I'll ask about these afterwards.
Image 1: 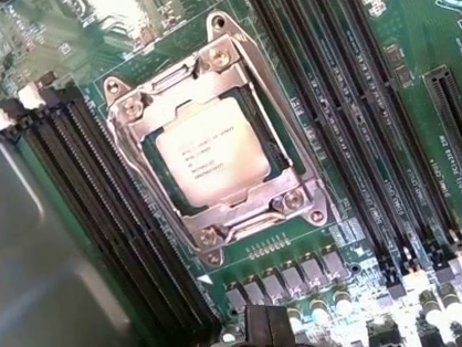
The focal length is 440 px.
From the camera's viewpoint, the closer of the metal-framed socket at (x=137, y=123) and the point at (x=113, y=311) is the metal-framed socket at (x=137, y=123).
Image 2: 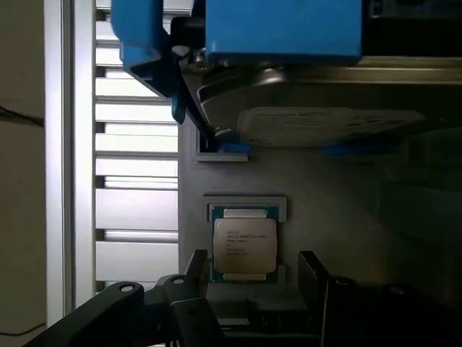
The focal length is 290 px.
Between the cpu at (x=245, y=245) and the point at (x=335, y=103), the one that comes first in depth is the point at (x=335, y=103).
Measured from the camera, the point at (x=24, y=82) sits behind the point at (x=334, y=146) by 84.4 cm.
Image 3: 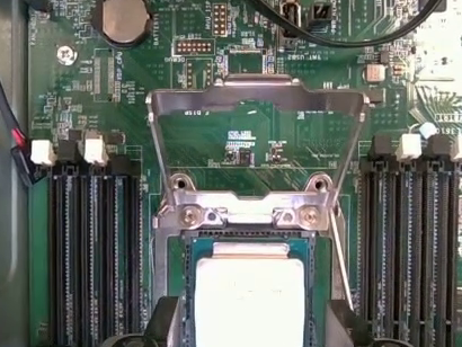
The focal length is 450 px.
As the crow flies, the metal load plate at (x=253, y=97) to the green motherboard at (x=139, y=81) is 7.5 cm.
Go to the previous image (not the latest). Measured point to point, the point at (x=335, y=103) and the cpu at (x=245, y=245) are 13.2 cm apart.
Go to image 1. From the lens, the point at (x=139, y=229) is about 21.9 cm away.
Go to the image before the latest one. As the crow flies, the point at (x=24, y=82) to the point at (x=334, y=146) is 122.2 cm.
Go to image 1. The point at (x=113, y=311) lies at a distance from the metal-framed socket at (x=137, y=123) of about 10.8 cm.
